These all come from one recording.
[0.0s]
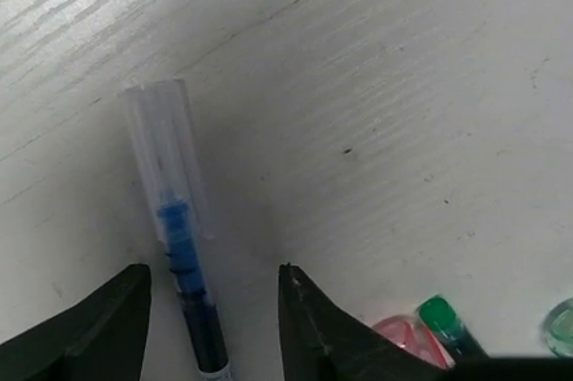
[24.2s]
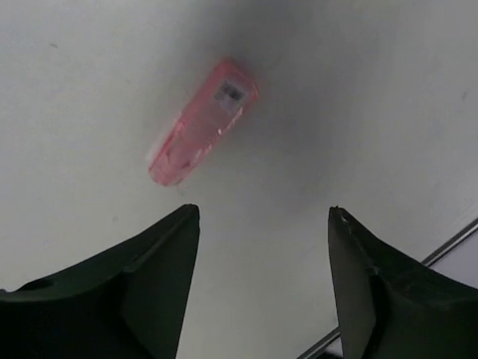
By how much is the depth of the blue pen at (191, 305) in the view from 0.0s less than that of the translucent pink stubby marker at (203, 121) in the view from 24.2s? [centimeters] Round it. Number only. 6
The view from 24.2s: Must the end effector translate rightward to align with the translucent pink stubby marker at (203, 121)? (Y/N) N
